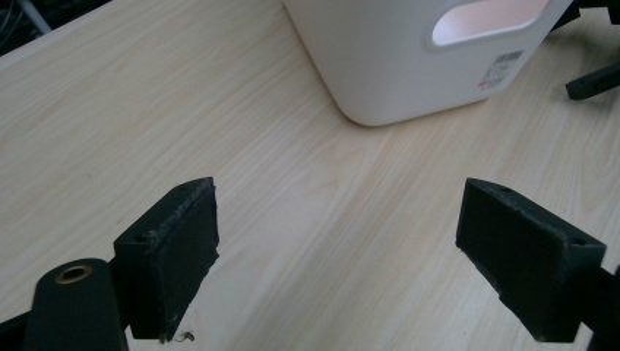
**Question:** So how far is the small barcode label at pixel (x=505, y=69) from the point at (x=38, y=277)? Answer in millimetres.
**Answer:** approx. 377 mm

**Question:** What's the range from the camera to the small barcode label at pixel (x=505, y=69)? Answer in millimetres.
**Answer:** approx. 255 mm

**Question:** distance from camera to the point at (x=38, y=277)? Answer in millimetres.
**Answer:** approx. 213 mm

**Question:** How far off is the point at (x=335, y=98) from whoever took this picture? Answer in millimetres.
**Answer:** approx. 278 mm

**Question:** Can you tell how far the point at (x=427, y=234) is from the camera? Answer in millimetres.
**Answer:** approx. 231 mm

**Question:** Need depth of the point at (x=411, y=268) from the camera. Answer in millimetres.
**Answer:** approx. 218 mm

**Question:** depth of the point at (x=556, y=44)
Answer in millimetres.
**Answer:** approx. 347 mm

